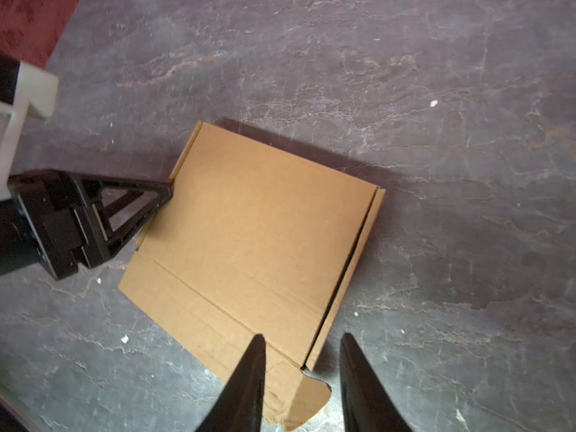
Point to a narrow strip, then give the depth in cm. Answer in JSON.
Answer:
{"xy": [353, 269], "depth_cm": 18.1}

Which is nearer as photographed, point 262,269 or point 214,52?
point 262,269

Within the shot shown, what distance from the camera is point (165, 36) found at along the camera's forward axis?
1.237 feet

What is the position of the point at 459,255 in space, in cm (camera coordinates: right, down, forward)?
(14.3, 3.0, 19.7)

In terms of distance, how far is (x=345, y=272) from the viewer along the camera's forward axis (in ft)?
0.60

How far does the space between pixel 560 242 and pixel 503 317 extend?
0.07 metres

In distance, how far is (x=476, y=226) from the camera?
0.20 meters

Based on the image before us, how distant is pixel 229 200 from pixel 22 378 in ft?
1.13

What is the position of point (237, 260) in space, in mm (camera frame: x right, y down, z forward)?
(-43, 36, 212)

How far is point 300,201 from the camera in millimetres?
205

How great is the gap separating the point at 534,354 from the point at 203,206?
28.5 cm

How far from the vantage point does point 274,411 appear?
17.6 cm

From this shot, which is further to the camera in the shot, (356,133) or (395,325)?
(356,133)

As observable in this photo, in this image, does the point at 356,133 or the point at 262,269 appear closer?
the point at 262,269

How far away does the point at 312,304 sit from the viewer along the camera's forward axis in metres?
0.18

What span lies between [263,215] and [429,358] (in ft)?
0.56

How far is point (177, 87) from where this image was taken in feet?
1.13

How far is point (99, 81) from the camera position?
402 mm
